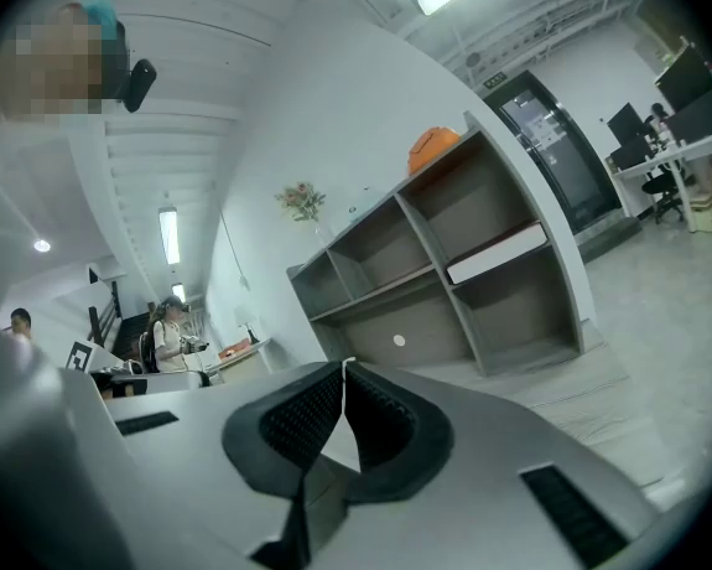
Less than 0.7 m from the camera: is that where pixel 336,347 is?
No
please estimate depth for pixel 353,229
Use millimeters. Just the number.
587
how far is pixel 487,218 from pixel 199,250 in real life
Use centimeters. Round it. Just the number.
401
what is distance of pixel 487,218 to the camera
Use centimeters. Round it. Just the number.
44
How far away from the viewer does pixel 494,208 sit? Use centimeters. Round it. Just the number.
42
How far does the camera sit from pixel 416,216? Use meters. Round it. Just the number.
0.48
